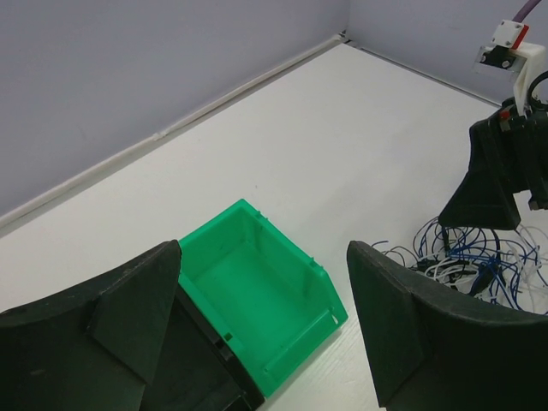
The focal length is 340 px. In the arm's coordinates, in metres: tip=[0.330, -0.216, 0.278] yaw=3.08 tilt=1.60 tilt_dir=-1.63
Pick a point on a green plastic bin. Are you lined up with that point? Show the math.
Green plastic bin: pixel (267, 297)
Going straight down, the gripper lands at: (283, 383)
Gap right in the image ≈ -0.018 m
Gap up in the image ≈ 0.102 m
Image right, in the arm's axes = (cos(yaw), sin(yaw)) = (cos(3.08), sin(3.08)) = (-0.998, 0.062)
Image up, in the arm's axes = (-sin(yaw), cos(yaw)) = (-0.062, -0.998)
Move = gap right * image right + gap up * image up = -0.018 * (-0.998, 0.062) + 0.102 * (-0.062, -0.998) = (0.012, -0.103) m
Target = tip + move = (0.330, -0.216) + (0.012, -0.103) = (0.342, -0.319) m
Length of the move = sqrt(0.012^2 + (-0.103)^2) = 0.104 m
Lined up (within 0.02 m)? 0.104 >= 0.02, so no
